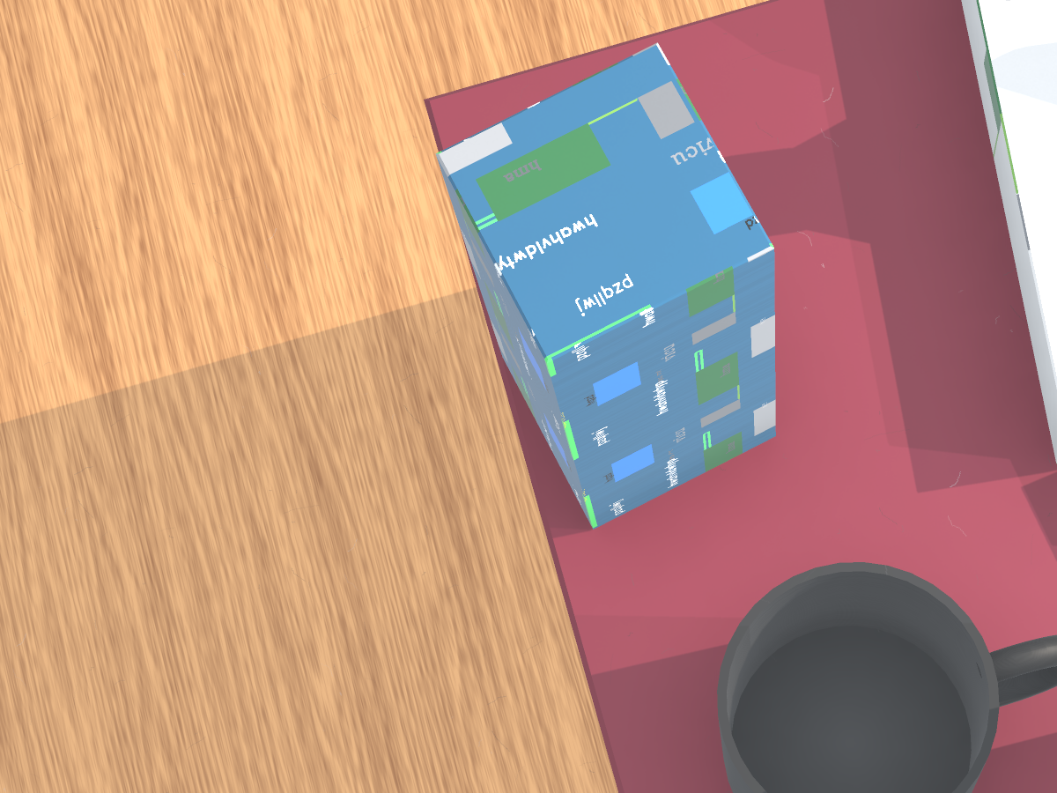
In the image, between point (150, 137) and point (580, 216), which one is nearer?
point (580, 216)

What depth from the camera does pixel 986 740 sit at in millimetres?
851

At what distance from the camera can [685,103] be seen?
2.619 ft

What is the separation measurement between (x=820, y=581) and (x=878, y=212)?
177 millimetres

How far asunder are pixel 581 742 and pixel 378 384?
0.272m

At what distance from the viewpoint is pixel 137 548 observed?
1.784 meters

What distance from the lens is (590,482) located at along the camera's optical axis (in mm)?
915

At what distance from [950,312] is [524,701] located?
0.796 m

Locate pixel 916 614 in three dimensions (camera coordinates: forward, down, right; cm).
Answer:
(90.4, 7.2, 12.8)

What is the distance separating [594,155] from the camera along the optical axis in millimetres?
796

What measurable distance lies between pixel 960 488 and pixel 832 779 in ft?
0.371

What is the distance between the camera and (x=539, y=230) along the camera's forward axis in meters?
0.791

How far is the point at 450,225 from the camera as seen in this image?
1828 millimetres

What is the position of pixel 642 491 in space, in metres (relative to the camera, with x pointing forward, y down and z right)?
(0.957, 0.033, 0.040)

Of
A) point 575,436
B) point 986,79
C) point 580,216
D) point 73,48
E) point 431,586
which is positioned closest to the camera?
point 580,216

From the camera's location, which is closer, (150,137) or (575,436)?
(575,436)

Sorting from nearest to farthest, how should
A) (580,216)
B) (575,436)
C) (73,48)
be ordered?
(580,216) → (575,436) → (73,48)

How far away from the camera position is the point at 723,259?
30.86 inches

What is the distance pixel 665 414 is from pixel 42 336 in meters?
1.017

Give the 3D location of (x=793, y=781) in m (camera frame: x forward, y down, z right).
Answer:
(0.938, 0.132, 0.090)

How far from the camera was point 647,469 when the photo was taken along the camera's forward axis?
93.5 centimetres

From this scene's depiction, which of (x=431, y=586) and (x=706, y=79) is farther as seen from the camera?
(x=431, y=586)

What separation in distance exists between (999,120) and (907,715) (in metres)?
0.212
